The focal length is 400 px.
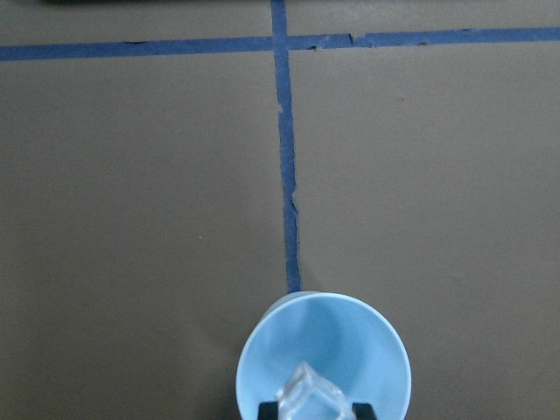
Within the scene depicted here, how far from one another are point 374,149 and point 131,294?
18.3 cm

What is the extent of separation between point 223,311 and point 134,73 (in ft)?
0.54

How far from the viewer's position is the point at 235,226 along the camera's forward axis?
26.0 cm

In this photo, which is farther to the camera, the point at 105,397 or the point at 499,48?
the point at 499,48

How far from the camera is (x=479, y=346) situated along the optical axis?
264 millimetres

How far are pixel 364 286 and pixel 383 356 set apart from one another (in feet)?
0.21

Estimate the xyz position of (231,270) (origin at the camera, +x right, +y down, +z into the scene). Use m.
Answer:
(-0.032, 0.040, 0.259)

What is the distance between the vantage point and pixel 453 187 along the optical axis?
0.884ft

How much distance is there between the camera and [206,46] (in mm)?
266

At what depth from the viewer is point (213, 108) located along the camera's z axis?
0.26m

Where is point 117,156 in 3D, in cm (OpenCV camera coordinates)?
(-10.5, -3.4, 25.9)

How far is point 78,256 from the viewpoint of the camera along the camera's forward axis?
254 mm

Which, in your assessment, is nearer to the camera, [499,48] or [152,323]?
[152,323]

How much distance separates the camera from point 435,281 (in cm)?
26.5

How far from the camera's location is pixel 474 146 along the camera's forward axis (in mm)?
272

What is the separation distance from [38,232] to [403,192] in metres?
0.23

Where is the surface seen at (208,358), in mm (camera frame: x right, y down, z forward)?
(-46, 94, 255)

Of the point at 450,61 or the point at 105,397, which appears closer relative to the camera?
the point at 105,397

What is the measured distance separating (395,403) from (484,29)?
0.25 meters

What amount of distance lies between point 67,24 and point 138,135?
3.42 inches

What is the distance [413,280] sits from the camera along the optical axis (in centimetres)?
26.4
